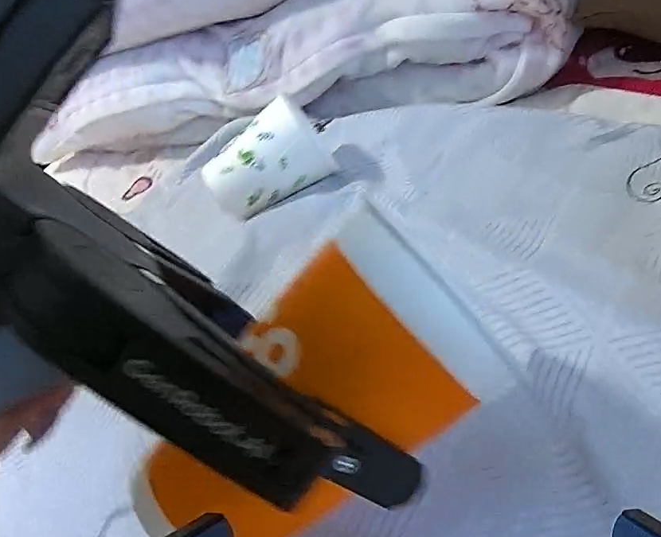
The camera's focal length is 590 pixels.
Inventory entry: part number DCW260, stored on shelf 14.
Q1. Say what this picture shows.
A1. A black gripper is at a large orange and white cup above a pale patterned cloth, with a smaller printed cup lying behind it.

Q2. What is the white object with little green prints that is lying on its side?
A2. A paper cup

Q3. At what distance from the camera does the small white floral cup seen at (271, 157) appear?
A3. 40.2 cm

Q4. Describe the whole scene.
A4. A black mechanical gripper reaches in from the left across a big orange and white cup. A smaller white cup with green prints lies on its side on a light patterned cloth. Behind it is a folded, padded pale cloth, with a bit of red fabric at the upper right.

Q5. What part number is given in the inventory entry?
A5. DCW260

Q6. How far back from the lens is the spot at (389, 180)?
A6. 40.6 cm

